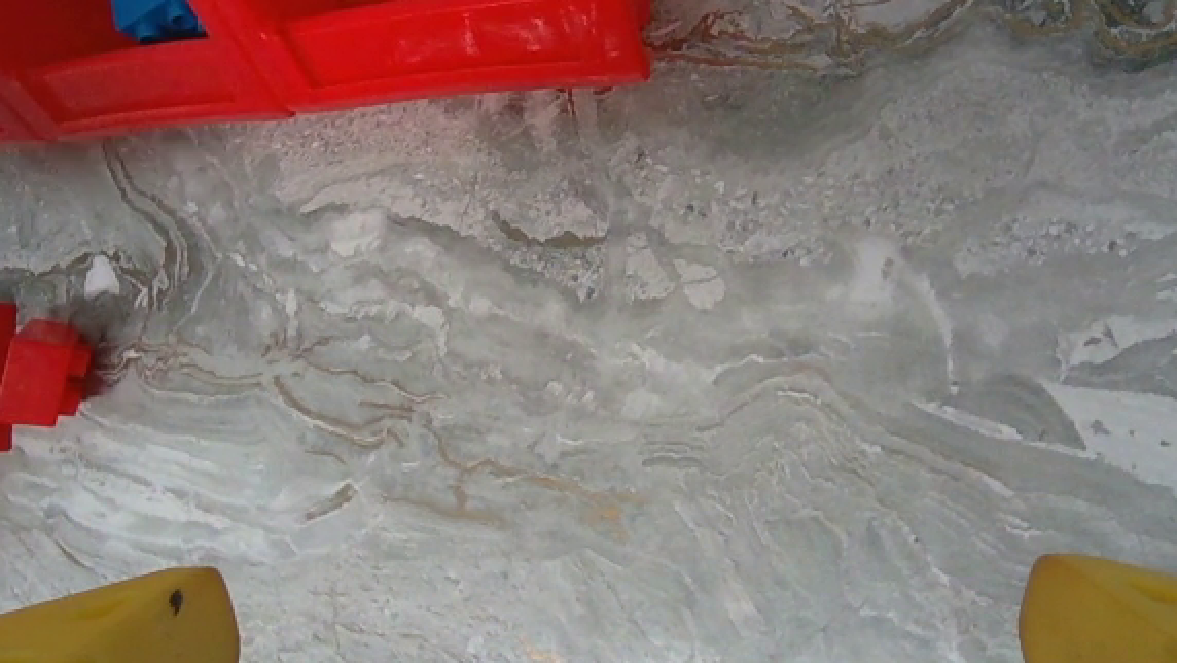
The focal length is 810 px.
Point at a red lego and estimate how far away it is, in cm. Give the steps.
Location: (48, 363)
Edge pixels: (33, 424), (57, 324)
Size in pixels = √((57 − 33)² + (424 − 324)²) = 103 px
Actual size ≈ 4.0 cm
Depth = focal length × actual size ÷ size in pixels = 810 × 4.0 ÷ 103 = 31.5 cm
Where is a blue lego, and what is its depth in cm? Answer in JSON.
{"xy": [149, 3], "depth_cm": 27.6}
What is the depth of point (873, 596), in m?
0.202
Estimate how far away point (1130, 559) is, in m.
0.181
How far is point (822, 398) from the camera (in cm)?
21.1
